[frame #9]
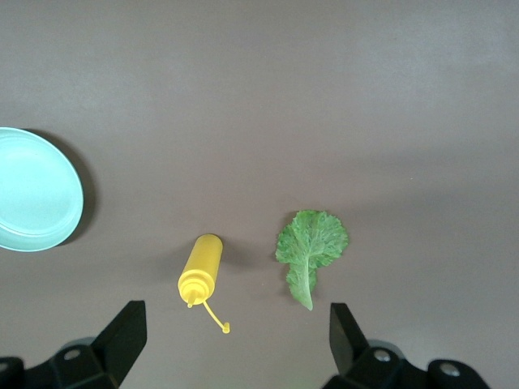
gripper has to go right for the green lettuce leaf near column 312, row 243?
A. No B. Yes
B
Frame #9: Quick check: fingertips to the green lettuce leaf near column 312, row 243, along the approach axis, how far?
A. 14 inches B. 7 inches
A
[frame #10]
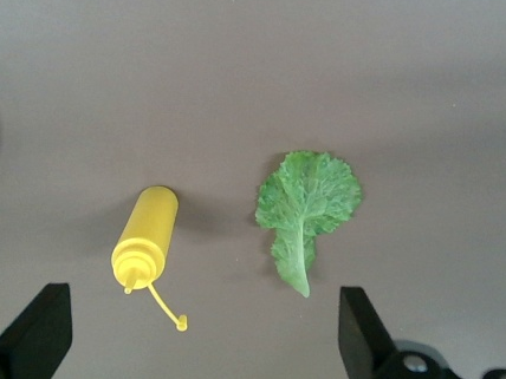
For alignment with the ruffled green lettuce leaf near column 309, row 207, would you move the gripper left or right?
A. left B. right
B
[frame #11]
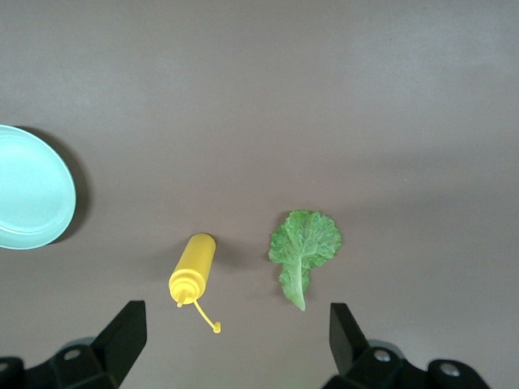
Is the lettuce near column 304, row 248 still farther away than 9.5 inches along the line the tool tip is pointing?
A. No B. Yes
B
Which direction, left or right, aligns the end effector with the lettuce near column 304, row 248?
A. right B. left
A
